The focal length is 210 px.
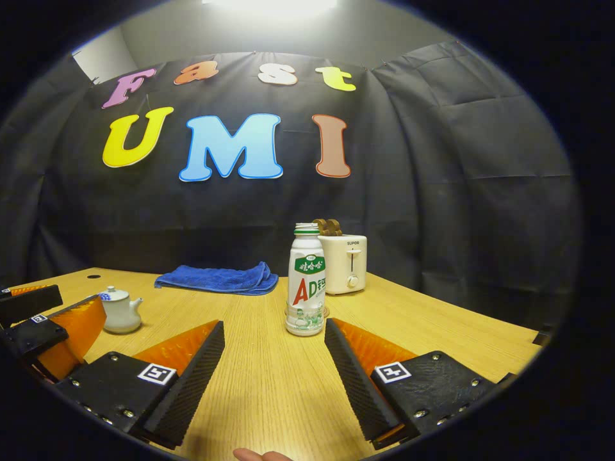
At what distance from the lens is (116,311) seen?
0.631 feet

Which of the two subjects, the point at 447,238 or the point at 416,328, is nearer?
the point at 416,328

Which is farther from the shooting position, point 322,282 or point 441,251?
point 441,251

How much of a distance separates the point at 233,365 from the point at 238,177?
0.619 meters

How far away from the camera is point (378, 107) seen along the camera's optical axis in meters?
0.777

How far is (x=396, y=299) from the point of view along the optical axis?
460 millimetres

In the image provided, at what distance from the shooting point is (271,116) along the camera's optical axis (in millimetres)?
673

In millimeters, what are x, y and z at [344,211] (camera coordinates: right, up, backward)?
(141, 79, -753)

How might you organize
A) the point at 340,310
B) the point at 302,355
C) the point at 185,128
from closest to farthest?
the point at 302,355 < the point at 340,310 < the point at 185,128

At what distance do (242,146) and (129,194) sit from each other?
0.477 m

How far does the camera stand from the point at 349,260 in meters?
0.494

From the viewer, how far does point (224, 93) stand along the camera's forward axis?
627 millimetres

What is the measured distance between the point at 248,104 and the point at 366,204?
25.76 inches

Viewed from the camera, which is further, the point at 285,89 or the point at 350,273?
the point at 285,89

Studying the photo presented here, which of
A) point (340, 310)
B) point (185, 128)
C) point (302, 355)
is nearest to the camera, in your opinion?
point (302, 355)

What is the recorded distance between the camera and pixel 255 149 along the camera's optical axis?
65.7 cm

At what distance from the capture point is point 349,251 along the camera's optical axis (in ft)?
1.596

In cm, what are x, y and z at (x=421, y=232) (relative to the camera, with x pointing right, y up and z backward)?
(45.0, -0.7, -71.5)

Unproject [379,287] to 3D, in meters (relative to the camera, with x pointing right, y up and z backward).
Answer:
(0.224, -0.190, -0.576)

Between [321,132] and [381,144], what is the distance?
0.873 ft

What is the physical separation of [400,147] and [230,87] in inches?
30.84

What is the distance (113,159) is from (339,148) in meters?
0.929

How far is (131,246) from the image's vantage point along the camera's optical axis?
0.537 meters
